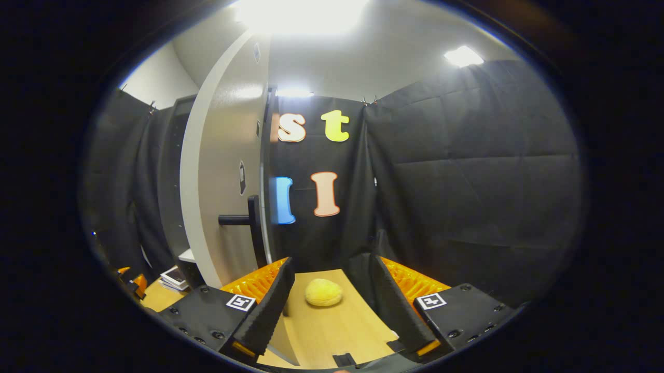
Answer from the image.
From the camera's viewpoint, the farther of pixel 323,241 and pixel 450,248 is pixel 323,241.
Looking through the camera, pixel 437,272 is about 22.4 in away.
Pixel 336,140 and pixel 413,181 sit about 22.2 in from each other.
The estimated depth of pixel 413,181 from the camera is 29.2 in.
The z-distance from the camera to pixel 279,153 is 36.3 in.
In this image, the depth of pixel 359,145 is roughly 42.2 in.
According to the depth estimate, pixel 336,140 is 40.6 in from the camera.
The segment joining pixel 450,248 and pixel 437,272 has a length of 6.0 in.
